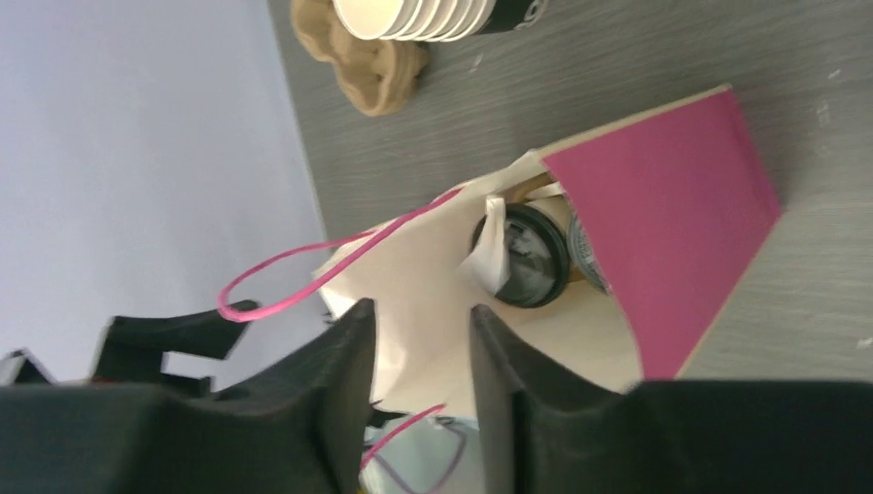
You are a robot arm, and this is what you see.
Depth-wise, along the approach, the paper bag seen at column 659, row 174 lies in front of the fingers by 3.3 in.
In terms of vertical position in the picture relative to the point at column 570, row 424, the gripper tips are further up.
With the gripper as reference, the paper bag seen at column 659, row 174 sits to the right.
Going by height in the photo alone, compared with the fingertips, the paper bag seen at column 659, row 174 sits higher.
